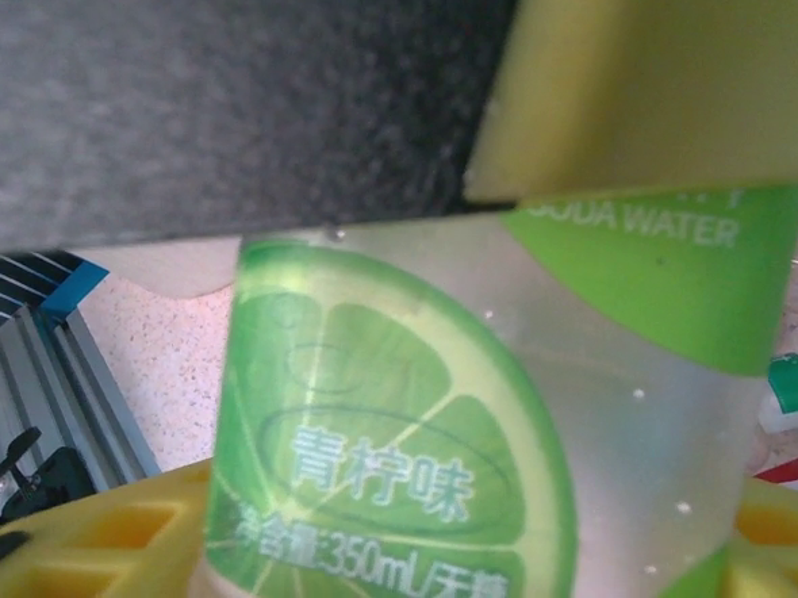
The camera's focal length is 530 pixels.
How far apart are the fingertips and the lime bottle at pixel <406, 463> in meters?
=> Estimated at 0.043m.
